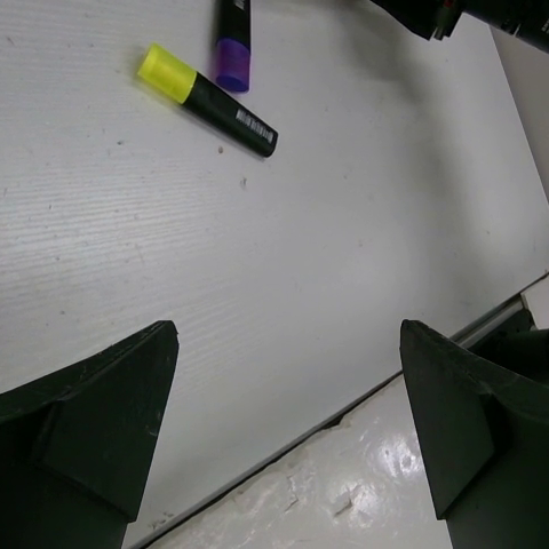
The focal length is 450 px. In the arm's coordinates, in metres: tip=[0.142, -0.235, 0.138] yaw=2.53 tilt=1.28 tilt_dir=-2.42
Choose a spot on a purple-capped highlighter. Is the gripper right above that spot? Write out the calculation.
Purple-capped highlighter: at (235, 23)
Spot straight below the gripper: (142, 367)
Gap right in the image ≈ 0.032 m
Gap up in the image ≈ 0.250 m
Image right, in the arm's axes = (cos(yaw), sin(yaw)) = (cos(2.53), sin(2.53)) = (-0.819, 0.574)
Image up, in the arm's axes = (-sin(yaw), cos(yaw)) = (-0.574, -0.819)
Move = gap right × image right + gap up × image up = 0.032 × (-0.819, 0.574) + 0.250 × (-0.574, -0.819) = (-0.170, -0.186) m
Target = tip + move = (0.142, -0.235) + (-0.170, -0.186) = (-0.028, -0.421) m
Length of the move = √((-0.170)² + (-0.186)²) = 0.252 m
Lined up (within 0.02 m)? 0.252 ≥ 0.02, so no
